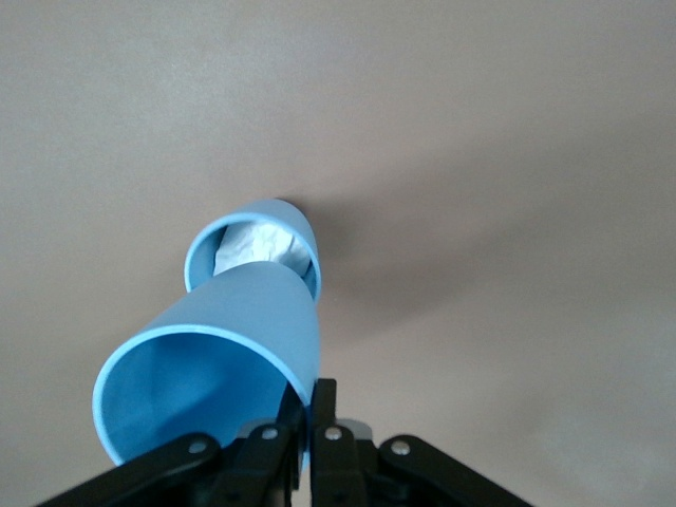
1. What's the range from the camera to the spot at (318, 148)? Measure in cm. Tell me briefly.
Approximately 31.4 cm.
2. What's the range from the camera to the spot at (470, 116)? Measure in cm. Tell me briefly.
Approximately 31.0 cm.
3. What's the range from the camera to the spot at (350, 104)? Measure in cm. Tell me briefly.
Approximately 30.5 cm.
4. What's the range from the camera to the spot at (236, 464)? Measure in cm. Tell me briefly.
Approximately 10.2 cm.
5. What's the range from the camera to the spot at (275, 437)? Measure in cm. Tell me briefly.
Approximately 11.6 cm.
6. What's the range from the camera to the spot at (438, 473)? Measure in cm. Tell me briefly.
Approximately 9.9 cm.
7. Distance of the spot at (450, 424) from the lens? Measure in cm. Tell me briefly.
Its depth is about 39.4 cm.
